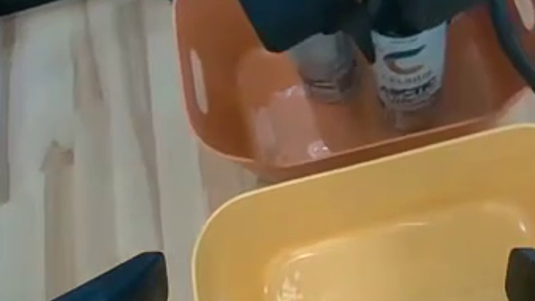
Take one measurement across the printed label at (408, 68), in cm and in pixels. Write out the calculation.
Real size ≈ 5.0 cm
Endpoints: (375, 72), (443, 65)
Size in the image = sqrt((443 - 375)^2 + (72 - 65)^2) = 68 px
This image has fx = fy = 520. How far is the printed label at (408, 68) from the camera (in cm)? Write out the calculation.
Depth = focal length * real size / size in the image = 520 * 5.0 / 68 = 38.2 cm
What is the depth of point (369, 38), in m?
0.343
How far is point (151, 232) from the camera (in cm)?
49.0
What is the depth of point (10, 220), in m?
0.522
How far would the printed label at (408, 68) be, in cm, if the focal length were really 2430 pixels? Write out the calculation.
Depth = focal length * real size / size in the image = 2430 * 5.0 / 68 = 178.7 cm
